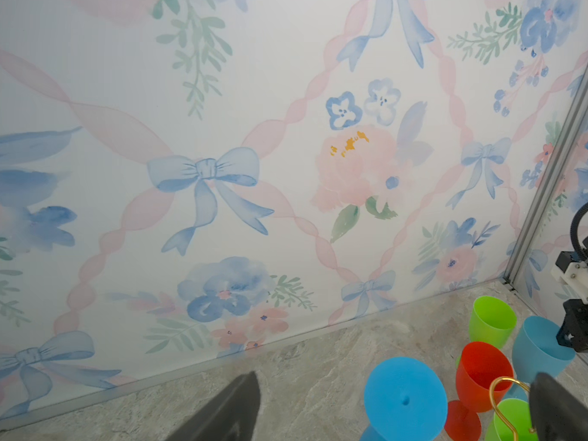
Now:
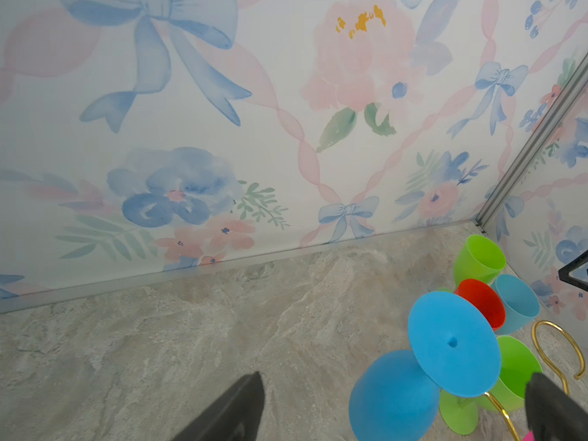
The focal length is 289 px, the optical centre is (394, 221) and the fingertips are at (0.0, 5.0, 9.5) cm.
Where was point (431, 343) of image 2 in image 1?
[386, 404]
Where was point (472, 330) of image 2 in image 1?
[424, 387]
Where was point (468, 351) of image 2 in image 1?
[418, 407]
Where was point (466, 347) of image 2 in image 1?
[417, 404]
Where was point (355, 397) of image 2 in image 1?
out of view
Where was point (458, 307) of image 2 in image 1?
[412, 369]
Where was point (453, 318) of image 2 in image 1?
[406, 380]
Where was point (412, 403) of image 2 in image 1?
out of view
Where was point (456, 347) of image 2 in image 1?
[408, 405]
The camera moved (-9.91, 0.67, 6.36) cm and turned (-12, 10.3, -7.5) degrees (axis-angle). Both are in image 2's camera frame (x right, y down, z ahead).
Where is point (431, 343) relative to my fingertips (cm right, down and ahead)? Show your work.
Same point in image 1: (386, 404)
Lens distortion: small
Corrected for the turn = (386, 404) rotated by (12, -10.3, 7.5) degrees = (318, 326)
Shift in x = 318 - 431 = -113 px
Pixels from centre = 318 - 394 = -76 px
Depth = (focal length * move right - pixels from centre * move ahead) / shift = (289 * (-9.91) - (-76) * 6.36) / (-113) = (-2863.99 - (-483.36)) / (-113) = -2380.63 / (-113) = 21.1 cm
Right of the camera ~ 2.7 cm
Down from the camera ~ 8.3 cm
Offset = (right, down, depth) - fingertips = (2.7, 8.3, 21.1) - (0.0, 5.0, 9.5) = (2.7, 3.3, 11.6) cm
Between the fingers? no
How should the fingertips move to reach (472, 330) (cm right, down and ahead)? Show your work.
Same point in image 1: (424, 387)
Lens distortion: small
Corrected for the turn = (424, 387) rotated by (12, -10.3, 7.5) degrees = (355, 314)
Shift in x = 355 - 472 = -117 px
Pixels from centre = 355 - 394 = -39 px
Depth = (focal length * move right - pixels from centre * move ahead) / shift = (289 * (-9.91) - (-39) * 6.36) / (-117) = (-2863.99 - (-248.04)) / (-117) = -2615.95 / (-117) = 22.4 cm
Right of the camera ~ 6.0 cm
Down from the camera ~ 7.8 cm
Offset = (right, down, depth) - fingertips = (6.0, 7.8, 22.4) - (0.0, 5.0, 9.5) = (6.0, 2.8, 12.9) cm
Between the fingers? no
